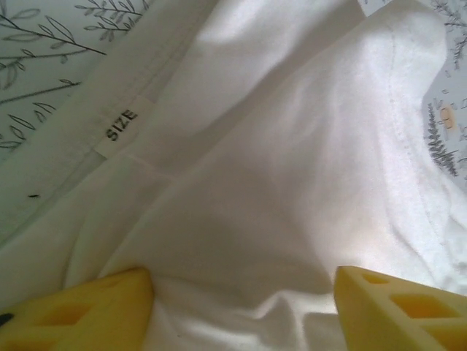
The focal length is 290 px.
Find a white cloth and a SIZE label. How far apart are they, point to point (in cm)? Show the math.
White cloth: pixel (279, 167), depth ≈ 12.1 cm
SIZE label: pixel (122, 131), depth ≈ 9.7 cm
Offset across the image ≈ 5.9 cm
Depth offset = 12.1 − 9.7 = 2.4 cm
Distance = √(offset across the image² + depth offset²) = √(5.9² + 2.4²) = 6.4 cm
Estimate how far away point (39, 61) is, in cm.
8.8
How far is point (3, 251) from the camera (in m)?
0.081
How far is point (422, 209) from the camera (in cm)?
15.5
